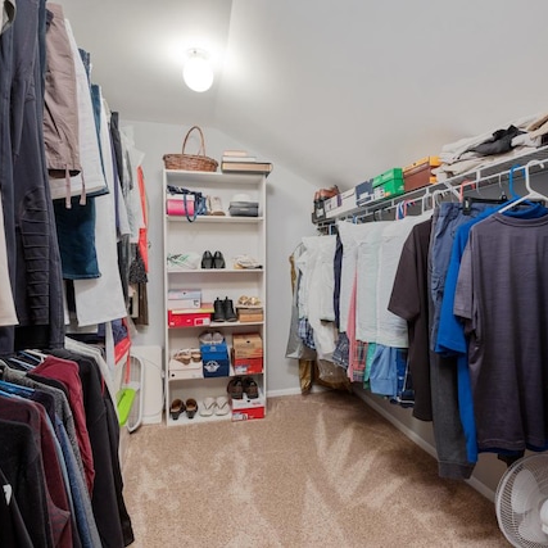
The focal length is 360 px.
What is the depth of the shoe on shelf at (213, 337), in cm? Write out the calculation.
Endpoints: (198, 337), (225, 337)
Actual size ≈ 20.4 cm
Apparent size = 225 − 198 = 27 px
Distance = focal length × actual size ÷ apparent size = 360 × 20.4 ÷ 27 = 272.0 cm
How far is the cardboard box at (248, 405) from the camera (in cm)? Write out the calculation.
Endpoints: (231, 407), (266, 407)
Actual size ≈ 26.1 cm
Apparent size = 266 − 231 = 35 px
Distance = focal length × actual size ÷ apparent size = 360 × 26.1 ÷ 35 = 268.5 cm
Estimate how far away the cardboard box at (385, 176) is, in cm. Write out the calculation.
Endpoints: (372, 180), (402, 172)
Actual size ≈ 16.3 cm
Apparent size = √((402 − 372)² + (180 − 172)²) = 31 px
Distance = focal length × actual size ÷ apparent size = 360 × 16.3 ÷ 31 = 189.3 cm
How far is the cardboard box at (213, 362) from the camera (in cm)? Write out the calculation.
Endpoints: (214, 342), (214, 377)
Actual size ≈ 25.3 cm
Apparent size = 377 − 342 = 35 px
Distance = focal length × actual size ÷ apparent size = 360 × 25.3 ÷ 35 = 260.2 cm
